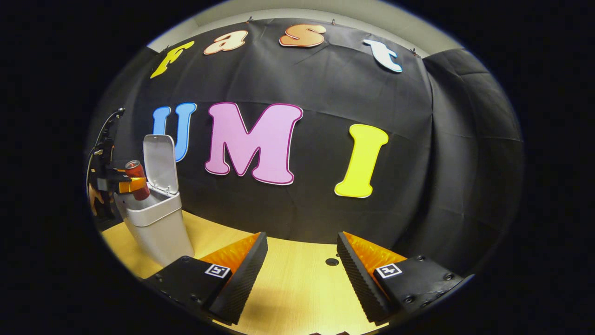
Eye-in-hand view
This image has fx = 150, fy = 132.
The spot at pixel (356, 197) has a depth from the camera of 526mm.
From the viewpoint of this photo, the spot at pixel (192, 244) is 395mm away.
The estimated depth of the spot at pixel (193, 213) from the camera is 587mm.
The z-distance from the camera to the spot at pixel (234, 68) is 390mm.
